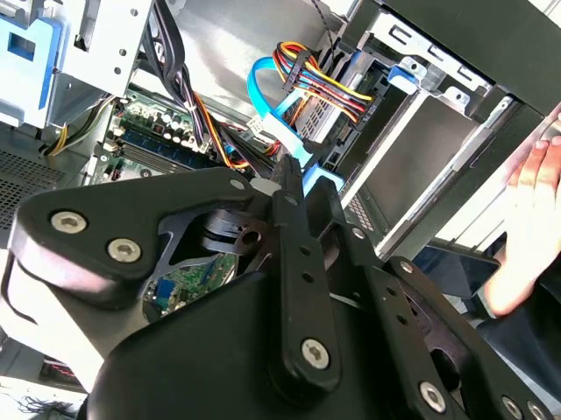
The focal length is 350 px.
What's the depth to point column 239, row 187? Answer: 11.1 cm.
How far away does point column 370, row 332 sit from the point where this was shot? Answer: 8.5 cm.
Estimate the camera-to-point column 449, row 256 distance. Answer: 48.8 cm.
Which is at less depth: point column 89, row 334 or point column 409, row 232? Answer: Point column 89, row 334.
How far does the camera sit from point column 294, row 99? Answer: 29.5 cm.
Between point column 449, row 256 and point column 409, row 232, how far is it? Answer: 29.2 cm.
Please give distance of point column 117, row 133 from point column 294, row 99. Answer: 17.0 cm.
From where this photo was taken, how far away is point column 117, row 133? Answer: 32.5 cm.
